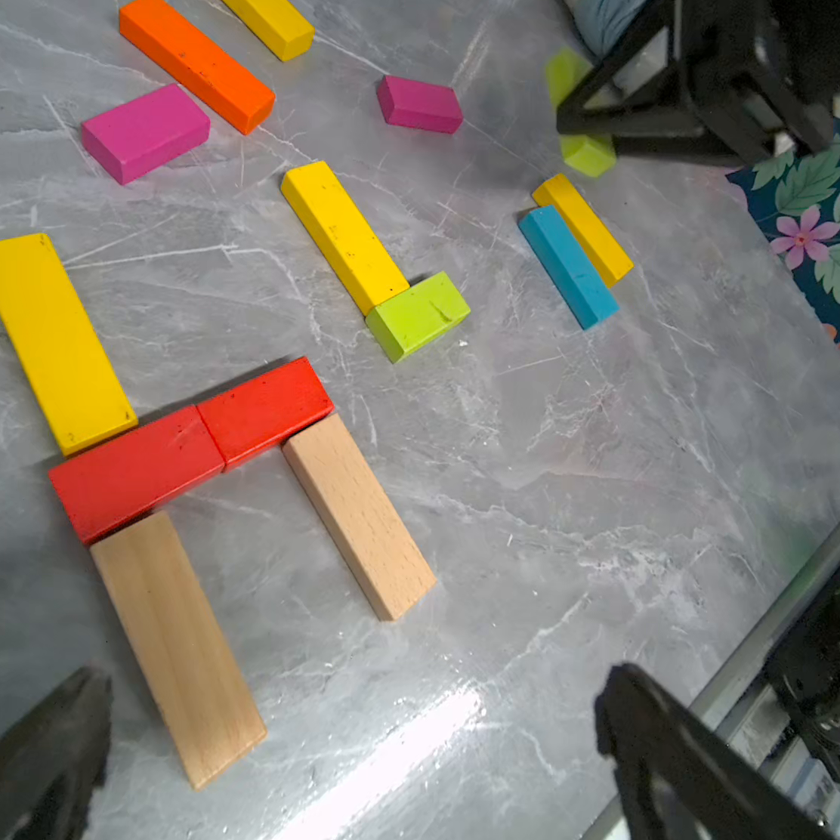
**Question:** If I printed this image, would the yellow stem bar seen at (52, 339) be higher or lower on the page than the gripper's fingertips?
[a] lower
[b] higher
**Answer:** b

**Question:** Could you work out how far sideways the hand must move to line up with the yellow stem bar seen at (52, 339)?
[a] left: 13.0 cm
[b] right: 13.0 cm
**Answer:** a

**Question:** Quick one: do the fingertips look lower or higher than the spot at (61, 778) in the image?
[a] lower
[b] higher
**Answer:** b

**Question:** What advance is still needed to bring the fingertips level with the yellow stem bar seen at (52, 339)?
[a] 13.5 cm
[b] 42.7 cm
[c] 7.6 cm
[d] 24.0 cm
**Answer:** a

